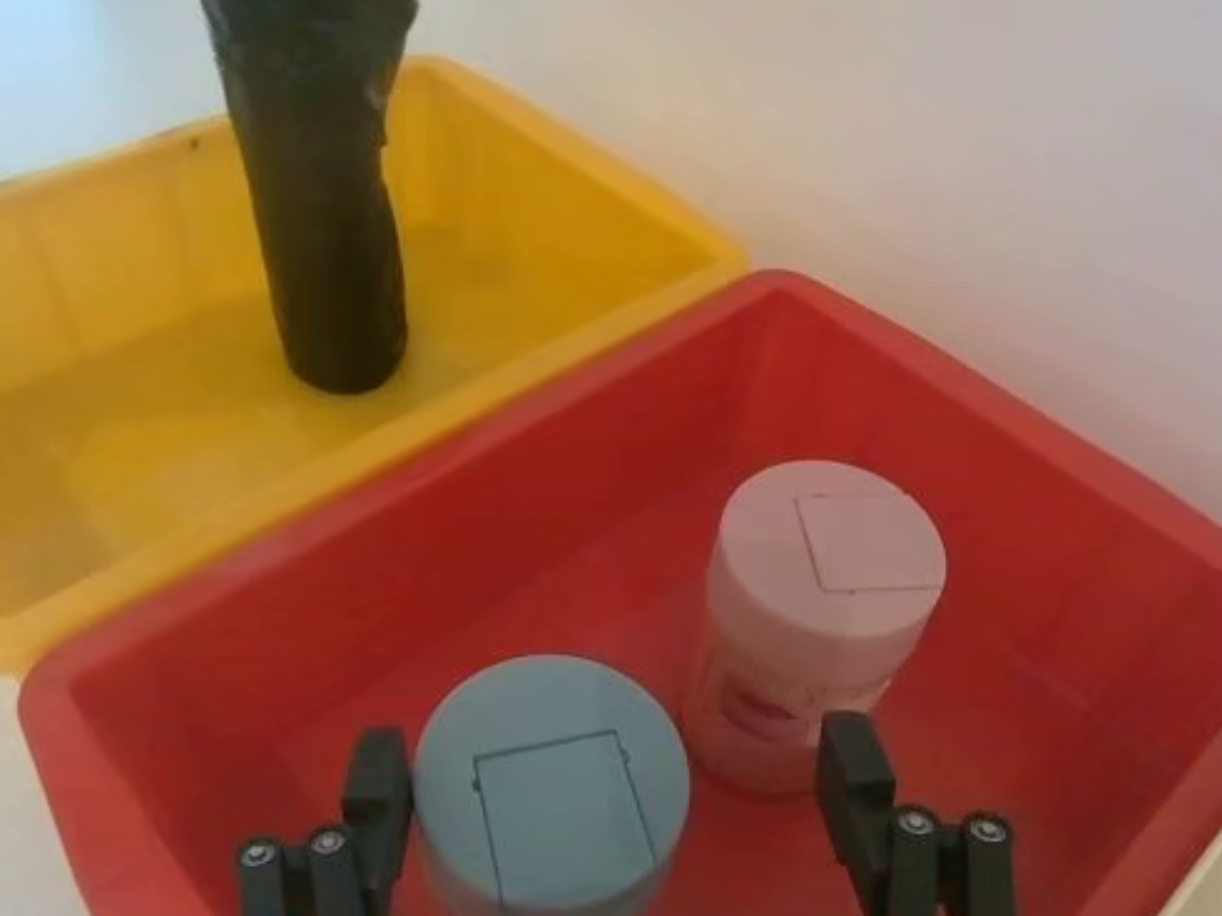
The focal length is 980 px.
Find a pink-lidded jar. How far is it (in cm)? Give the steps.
Pixel: (817, 588)
Opposite edges: (705, 587), (902, 666)
Apparent span = √((902 - 705)² + (666 - 587)²) = 212 px
Real span ≈ 4.4 cm
Depth = focal length × real span / apparent span = 980 × 4.4 / 212 = 20.3 cm
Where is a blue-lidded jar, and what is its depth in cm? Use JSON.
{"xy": [551, 792], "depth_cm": 16.5}
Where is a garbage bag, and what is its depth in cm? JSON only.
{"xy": [317, 155], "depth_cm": 27.2}
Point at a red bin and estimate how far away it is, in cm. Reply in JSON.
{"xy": [1168, 680], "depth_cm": 24.7}
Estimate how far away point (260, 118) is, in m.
0.262
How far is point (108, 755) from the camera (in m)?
0.185
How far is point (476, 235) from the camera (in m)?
0.386
